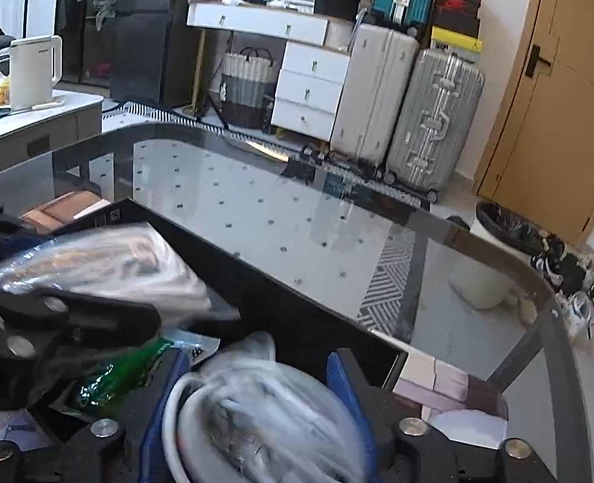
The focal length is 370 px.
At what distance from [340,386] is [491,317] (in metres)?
0.307

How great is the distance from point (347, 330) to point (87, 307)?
10.6 cm

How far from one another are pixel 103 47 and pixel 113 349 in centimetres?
279.2

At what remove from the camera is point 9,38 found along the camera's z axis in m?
1.278

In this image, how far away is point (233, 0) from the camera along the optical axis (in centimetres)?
171.0

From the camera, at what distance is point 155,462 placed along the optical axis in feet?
0.224

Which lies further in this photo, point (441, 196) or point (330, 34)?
point (441, 196)

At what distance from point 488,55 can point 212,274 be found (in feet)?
7.445

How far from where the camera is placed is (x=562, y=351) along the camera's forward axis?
312mm

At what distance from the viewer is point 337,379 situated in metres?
0.103

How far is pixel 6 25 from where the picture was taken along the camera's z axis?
2.061m

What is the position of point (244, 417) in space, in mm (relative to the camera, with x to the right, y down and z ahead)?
(-14, 49, 94)

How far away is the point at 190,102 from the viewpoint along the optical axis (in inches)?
89.17

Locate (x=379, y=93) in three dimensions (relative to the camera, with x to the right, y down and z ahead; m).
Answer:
(0.414, -0.725, 1.665)

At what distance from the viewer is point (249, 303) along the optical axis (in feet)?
0.567

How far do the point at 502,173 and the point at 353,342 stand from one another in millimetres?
2329

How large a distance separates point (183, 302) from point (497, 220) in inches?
49.04

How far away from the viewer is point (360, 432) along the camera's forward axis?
0.081 m

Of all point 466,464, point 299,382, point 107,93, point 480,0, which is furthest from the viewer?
point 107,93

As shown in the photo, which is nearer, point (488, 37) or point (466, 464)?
point (466, 464)

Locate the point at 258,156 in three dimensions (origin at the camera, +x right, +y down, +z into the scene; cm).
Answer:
(-5.6, -12.7, 53.4)

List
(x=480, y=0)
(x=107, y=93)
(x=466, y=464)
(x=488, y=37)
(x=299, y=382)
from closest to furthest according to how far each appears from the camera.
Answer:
(x=466, y=464)
(x=299, y=382)
(x=480, y=0)
(x=488, y=37)
(x=107, y=93)
